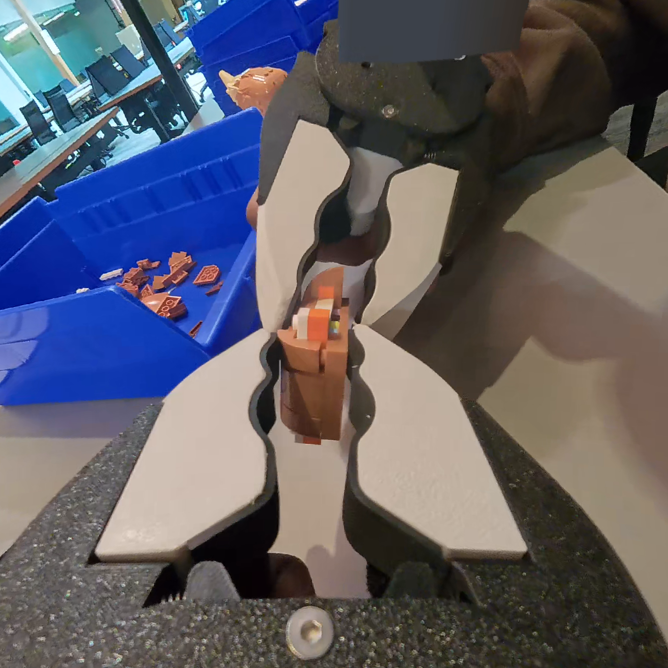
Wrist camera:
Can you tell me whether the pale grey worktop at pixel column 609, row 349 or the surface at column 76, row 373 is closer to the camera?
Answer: I'd say the pale grey worktop at pixel column 609, row 349.
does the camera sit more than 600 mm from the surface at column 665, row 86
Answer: no
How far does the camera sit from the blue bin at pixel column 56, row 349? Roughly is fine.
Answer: 236 mm.
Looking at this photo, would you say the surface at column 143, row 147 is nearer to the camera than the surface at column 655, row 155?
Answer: no
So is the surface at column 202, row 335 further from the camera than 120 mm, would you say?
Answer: yes
